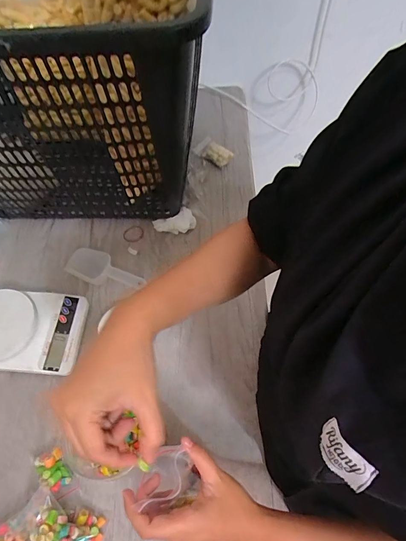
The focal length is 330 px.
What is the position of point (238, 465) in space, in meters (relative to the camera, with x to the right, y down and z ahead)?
(0.046, 0.256, 0.388)

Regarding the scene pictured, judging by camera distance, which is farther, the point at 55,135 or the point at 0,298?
the point at 0,298

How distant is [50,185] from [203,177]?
27.1cm

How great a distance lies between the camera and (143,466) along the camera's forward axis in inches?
8.72

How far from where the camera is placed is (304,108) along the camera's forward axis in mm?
851

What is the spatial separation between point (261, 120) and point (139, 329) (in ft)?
2.519

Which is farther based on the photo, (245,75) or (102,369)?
(245,75)

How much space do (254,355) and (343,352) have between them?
293mm

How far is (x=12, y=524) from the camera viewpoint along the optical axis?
1.140 ft

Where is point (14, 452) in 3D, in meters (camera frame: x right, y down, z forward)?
(-0.262, 0.253, 0.411)

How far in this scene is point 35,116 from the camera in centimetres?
42.2

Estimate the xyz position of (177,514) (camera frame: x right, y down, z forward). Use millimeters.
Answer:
(-22, 209, 246)

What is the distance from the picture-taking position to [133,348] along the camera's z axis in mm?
231

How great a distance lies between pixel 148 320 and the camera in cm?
25.0

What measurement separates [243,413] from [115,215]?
1.387 ft

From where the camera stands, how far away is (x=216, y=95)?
2.591 ft

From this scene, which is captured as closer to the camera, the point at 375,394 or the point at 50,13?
the point at 375,394

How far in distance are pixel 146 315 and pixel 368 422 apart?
0.545ft

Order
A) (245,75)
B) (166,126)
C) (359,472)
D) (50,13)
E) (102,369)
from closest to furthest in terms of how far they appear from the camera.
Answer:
1. (359,472)
2. (102,369)
3. (166,126)
4. (50,13)
5. (245,75)

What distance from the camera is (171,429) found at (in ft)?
1.362

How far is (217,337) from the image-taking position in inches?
19.40

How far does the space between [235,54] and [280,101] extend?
0.174m

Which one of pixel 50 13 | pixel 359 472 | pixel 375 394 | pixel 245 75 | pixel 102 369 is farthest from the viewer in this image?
pixel 245 75
